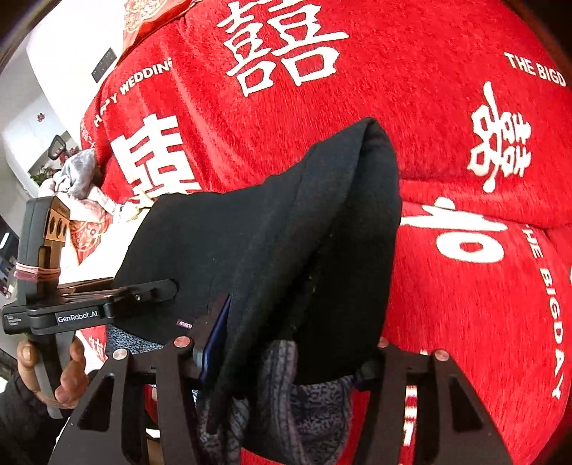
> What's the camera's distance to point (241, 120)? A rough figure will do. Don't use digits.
thirty-nine centimetres
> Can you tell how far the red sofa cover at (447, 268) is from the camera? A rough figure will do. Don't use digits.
twenty-three centimetres
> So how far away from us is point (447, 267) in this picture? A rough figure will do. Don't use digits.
twenty-three centimetres
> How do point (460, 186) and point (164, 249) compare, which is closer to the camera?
point (164, 249)
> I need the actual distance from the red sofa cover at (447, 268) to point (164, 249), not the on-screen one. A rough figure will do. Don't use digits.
thirty-three centimetres
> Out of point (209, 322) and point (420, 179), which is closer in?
point (209, 322)
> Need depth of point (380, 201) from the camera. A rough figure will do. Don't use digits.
nine centimetres
